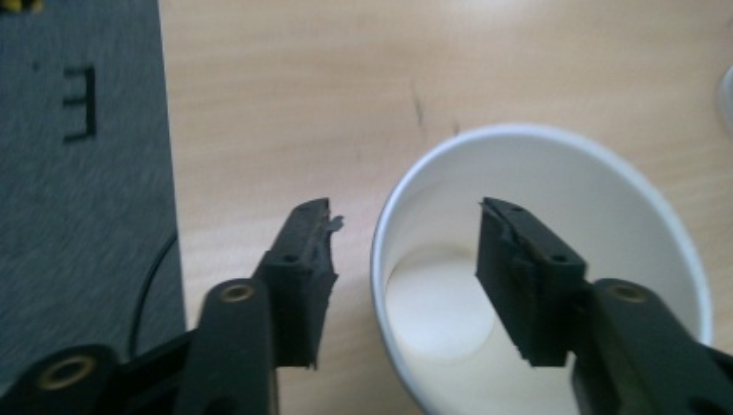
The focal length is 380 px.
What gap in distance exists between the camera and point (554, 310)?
7.3cm

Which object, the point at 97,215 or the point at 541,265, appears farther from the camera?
the point at 97,215

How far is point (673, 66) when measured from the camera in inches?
10.30

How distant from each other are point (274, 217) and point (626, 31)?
27.9 centimetres

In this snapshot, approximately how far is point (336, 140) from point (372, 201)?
44 millimetres

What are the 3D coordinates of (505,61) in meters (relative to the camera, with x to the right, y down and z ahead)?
(0.094, -0.099, 0.253)

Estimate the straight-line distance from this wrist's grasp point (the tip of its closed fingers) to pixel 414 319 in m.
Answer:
0.11

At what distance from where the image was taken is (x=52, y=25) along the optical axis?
38.40 inches

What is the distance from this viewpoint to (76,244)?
2.759 feet

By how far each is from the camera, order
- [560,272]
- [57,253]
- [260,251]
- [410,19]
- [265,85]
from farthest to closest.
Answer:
1. [57,253]
2. [410,19]
3. [265,85]
4. [260,251]
5. [560,272]

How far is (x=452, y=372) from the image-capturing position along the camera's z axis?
189 mm

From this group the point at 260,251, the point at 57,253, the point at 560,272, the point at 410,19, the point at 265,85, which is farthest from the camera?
the point at 57,253

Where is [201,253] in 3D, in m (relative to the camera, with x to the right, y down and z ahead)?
(-0.090, 0.025, 0.203)

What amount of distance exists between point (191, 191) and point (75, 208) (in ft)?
2.85

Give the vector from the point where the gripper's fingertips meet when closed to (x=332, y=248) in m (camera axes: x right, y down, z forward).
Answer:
(-0.029, 0.015, 0.096)

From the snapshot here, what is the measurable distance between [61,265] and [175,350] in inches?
39.71

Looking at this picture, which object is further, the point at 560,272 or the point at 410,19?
the point at 410,19

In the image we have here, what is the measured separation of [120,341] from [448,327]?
854 mm

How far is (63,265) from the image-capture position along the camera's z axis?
0.83 m

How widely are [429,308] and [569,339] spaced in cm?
13.6

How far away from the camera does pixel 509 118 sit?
241mm

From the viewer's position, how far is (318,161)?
223 millimetres

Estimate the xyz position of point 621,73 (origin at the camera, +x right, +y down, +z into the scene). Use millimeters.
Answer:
(176, -93, 257)

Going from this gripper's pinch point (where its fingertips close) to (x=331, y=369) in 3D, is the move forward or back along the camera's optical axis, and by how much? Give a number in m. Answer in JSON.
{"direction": "forward", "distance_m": 0.079}

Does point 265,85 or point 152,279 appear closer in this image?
point 265,85

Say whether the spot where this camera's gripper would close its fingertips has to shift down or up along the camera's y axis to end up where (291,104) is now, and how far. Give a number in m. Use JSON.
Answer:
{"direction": "up", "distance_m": 0.071}

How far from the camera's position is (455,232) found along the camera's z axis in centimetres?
20.2
